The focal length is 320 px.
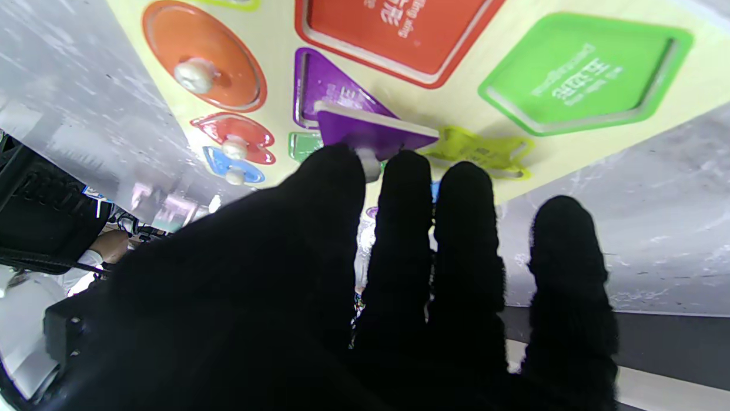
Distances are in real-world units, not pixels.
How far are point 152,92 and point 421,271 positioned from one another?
0.161m

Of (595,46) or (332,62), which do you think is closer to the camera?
(595,46)

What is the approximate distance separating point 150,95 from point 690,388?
0.526 metres

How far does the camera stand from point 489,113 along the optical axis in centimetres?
11.6

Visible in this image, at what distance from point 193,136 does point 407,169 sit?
0.461 feet

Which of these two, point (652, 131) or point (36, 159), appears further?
point (36, 159)

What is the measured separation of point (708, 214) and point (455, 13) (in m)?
0.173

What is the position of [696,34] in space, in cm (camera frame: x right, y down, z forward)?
(8.0, -4.1, 7.5)

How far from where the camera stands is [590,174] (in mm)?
147

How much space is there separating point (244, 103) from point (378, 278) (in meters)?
0.097

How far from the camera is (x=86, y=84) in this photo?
171 millimetres

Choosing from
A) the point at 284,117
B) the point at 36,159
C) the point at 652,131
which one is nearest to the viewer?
the point at 652,131

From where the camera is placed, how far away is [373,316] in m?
0.108

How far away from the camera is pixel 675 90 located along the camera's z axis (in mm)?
90

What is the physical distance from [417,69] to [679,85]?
74mm

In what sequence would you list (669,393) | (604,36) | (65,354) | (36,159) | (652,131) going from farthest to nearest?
(36,159)
(669,393)
(65,354)
(652,131)
(604,36)

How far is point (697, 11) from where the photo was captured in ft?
0.231

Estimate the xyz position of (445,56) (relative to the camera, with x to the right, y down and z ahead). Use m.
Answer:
(0.024, -0.046, 0.097)

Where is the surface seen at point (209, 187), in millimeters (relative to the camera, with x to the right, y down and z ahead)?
(-145, -17, 297)

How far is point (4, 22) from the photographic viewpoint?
136 millimetres

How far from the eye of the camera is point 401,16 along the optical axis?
3.46 inches

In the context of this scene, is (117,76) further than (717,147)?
Yes

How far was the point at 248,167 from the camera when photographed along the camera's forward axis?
0.217 m
